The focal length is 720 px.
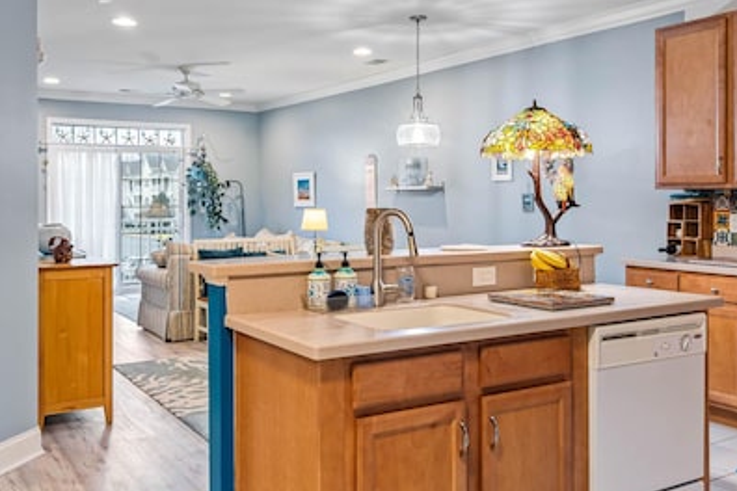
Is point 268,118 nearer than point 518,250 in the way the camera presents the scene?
No

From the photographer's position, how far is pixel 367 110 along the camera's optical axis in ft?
26.3

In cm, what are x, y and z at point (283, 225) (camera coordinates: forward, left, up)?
(966, 114, 27)

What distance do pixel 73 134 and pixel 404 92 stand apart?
4.41 metres

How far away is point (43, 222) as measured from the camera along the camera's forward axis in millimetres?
8742

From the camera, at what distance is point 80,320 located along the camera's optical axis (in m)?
4.05

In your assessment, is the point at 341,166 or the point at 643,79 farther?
the point at 341,166

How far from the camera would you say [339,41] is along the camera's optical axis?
6.07m

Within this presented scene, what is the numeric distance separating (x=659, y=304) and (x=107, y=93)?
787cm

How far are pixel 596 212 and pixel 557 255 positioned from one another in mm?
2644

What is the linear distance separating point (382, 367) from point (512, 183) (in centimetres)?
432

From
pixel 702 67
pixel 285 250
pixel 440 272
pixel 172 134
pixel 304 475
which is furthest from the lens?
pixel 172 134

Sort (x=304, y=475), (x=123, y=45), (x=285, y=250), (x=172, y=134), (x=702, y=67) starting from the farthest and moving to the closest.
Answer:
(x=172, y=134) → (x=285, y=250) → (x=123, y=45) → (x=702, y=67) → (x=304, y=475)

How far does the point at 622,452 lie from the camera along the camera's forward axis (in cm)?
261

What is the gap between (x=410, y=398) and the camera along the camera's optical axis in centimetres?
213

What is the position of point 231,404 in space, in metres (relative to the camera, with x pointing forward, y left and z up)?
(2.45, 0.46, -0.54)

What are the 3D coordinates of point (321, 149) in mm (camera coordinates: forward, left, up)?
(8818, 586, 1184)

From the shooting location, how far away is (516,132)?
319 centimetres

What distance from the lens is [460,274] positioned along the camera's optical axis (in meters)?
2.98

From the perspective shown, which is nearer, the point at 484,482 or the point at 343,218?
the point at 484,482

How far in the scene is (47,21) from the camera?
17.6 ft

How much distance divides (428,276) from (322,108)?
6223mm

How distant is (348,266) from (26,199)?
6.32 feet
